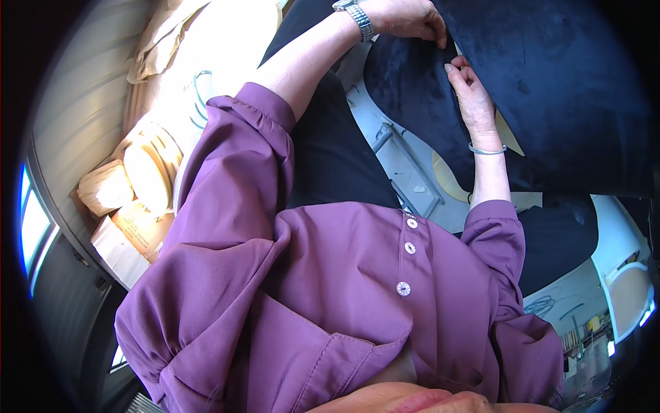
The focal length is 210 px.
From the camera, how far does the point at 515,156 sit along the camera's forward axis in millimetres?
297

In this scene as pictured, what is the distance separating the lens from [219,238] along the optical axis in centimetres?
12.8

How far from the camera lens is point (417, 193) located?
2.448ft

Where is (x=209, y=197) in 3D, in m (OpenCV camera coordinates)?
(-0.112, -0.013, 0.146)

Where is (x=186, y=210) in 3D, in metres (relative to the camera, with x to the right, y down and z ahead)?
(-0.129, -0.002, 0.134)

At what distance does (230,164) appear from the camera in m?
0.167

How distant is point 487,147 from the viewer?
9.77 inches

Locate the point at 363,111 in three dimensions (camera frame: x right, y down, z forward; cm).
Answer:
(5.4, -31.9, 60.2)

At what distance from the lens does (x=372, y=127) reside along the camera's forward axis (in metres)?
0.624

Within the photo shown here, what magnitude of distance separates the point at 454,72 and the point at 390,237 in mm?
278

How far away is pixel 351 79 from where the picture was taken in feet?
1.767

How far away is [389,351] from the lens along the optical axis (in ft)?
0.323

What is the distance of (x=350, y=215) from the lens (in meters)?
0.212

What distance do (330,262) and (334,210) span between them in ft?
0.189
